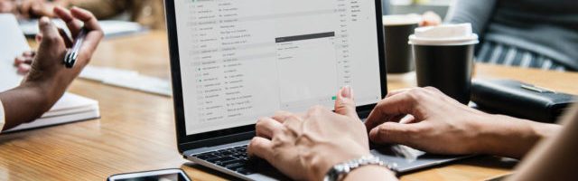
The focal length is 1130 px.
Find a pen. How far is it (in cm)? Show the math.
Position in the image: (75, 49)
Edge pixels: (66, 67), (85, 28)
Apparent size = √((85 − 66)² + (67 − 28)²) = 43 px
Physical size ≈ 6.0 cm
Distance = focal length × physical size / apparent size = 1130 × 6.0 / 43 = 157.7 cm
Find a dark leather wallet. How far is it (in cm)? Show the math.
Position in the image: (519, 100)
Edge pixels: (471, 91), (575, 101)
Apparent size = √((575 − 471)² + (101 − 91)²) = 104 px
Physical size ≈ 13.4 cm
Distance = focal length × physical size / apparent size = 1130 × 13.4 / 104 = 145.6 cm
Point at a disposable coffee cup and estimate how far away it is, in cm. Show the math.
Position in the image: (445, 58)
Edge pixels: (434, 26), (460, 101)
Apparent size = √((460 − 434)² + (101 − 26)²) = 79 px
Physical size ≈ 10.7 cm
Distance = focal length × physical size / apparent size = 1130 × 10.7 / 79 = 153.1 cm
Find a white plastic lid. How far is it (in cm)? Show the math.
Position in the image: (444, 35)
Edge pixels: (409, 36), (477, 34)
Apparent size = √((477 − 409)² + (36 − 34)²) = 68 px
Physical size ≈ 9.0 cm
Distance = focal length × physical size / apparent size = 1130 × 9.0 / 68 = 149.6 cm
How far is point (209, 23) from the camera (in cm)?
134.4
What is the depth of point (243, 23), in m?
1.368
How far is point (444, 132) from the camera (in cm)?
128.1
